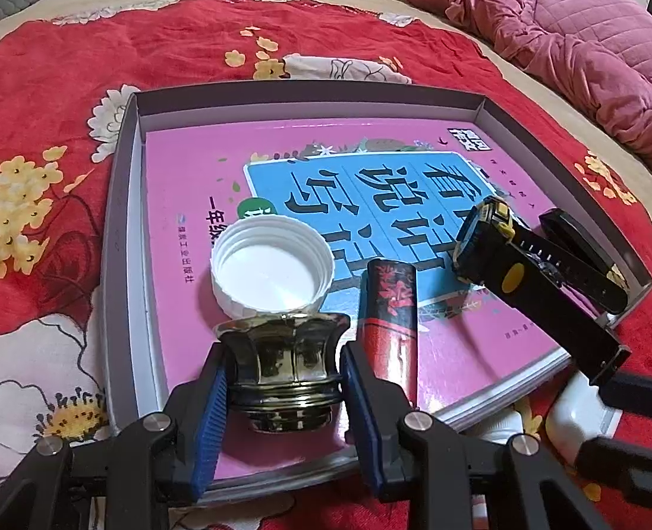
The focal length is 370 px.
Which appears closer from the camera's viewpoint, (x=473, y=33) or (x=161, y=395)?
(x=161, y=395)

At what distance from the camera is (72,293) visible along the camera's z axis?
0.418 feet

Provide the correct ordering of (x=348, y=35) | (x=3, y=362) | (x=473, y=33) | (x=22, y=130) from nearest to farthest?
1. (x=3, y=362)
2. (x=22, y=130)
3. (x=348, y=35)
4. (x=473, y=33)

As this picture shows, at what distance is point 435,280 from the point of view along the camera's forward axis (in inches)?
6.92

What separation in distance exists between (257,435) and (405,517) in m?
0.066

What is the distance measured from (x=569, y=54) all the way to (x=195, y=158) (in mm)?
810

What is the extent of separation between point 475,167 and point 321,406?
0.758ft

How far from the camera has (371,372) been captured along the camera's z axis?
0.328 ft

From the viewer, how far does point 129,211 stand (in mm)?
150

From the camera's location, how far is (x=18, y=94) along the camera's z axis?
0.724 ft

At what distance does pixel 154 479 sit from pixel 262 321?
5.1 centimetres

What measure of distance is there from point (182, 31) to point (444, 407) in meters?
0.451

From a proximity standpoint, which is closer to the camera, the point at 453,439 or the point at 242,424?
the point at 453,439

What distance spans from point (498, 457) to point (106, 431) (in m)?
0.121

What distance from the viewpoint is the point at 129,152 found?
6.73 inches

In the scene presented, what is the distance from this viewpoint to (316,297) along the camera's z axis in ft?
0.446

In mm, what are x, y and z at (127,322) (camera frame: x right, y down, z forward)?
(-70, 21, 115)

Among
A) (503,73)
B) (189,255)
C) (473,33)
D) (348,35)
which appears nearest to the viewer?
(189,255)

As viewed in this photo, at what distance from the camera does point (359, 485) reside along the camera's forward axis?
0.117m

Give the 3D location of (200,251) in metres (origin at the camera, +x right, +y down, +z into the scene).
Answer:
(-0.057, -0.006, 0.158)

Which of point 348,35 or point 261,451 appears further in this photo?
point 348,35

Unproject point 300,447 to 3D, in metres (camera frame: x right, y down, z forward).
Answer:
(-0.008, 0.063, 0.114)

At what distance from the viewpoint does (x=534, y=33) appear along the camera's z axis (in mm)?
616
